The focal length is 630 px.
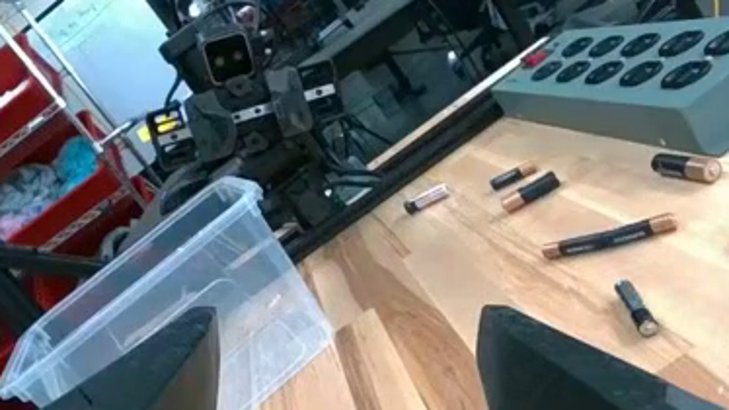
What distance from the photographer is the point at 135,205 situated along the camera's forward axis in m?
2.639

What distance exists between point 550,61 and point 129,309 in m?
0.497

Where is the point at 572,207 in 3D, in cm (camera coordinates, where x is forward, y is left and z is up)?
(50.8, -15.9, -0.3)

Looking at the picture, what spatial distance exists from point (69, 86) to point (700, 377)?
314.7cm

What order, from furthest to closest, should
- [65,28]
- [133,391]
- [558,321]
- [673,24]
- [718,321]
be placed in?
[65,28] > [673,24] > [558,321] > [718,321] > [133,391]

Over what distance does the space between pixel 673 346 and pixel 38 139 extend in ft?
9.298

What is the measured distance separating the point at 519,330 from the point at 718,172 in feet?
1.285

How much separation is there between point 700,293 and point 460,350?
0.147 m

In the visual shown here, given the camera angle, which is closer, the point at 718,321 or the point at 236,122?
the point at 718,321

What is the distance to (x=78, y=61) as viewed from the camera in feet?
10.177

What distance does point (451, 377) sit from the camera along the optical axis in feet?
1.357

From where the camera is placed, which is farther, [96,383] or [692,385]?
[692,385]

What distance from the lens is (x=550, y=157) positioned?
0.602 metres

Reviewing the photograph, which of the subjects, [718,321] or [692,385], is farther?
[718,321]

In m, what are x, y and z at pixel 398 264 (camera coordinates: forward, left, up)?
(0.602, -0.031, -0.057)

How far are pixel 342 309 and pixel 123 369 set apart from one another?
521mm

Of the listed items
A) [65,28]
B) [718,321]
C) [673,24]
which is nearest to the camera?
[718,321]

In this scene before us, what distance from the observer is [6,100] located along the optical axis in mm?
2497

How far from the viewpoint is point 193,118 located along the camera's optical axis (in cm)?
57.2

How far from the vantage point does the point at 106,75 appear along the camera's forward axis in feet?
10.324

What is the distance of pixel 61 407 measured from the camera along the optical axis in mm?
64

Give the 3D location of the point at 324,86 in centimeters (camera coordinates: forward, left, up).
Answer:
(61.2, 4.0, 11.3)

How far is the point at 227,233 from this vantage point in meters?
0.500
